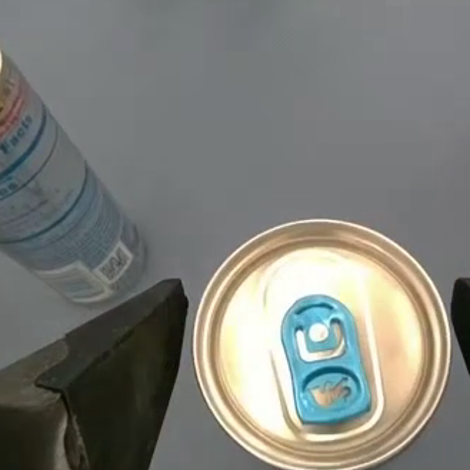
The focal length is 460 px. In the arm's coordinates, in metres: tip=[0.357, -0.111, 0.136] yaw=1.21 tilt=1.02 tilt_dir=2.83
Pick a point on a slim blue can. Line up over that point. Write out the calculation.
Slim blue can: pixel (313, 346)
Where the gripper would land: (318, 302)
Error right in the image ~ -0.002 m
Error up in the image ~ -0.015 m
Image right, in the arm's axes = (cos(yaw), sin(yaw)) = (cos(1.21), sin(1.21)) = (0.353, 0.936)
Image up, in the arm's axes = (-sin(yaw), cos(yaw)) = (-0.936, 0.353)
Move = error right * image right + error up * image up = -0.002 * (0.353, 0.936) + (-0.015) * (-0.936, 0.353) = (0.013, -0.007) m
Target = tip + move = (0.357, -0.111) + (0.013, -0.007) = (0.370, -0.118) m
Length of the move = sqrt(0.013**2 + (-0.007)**2) = 0.015 m
Lined up already (within 0.02 m)? 0.015 < 0.02, so yes
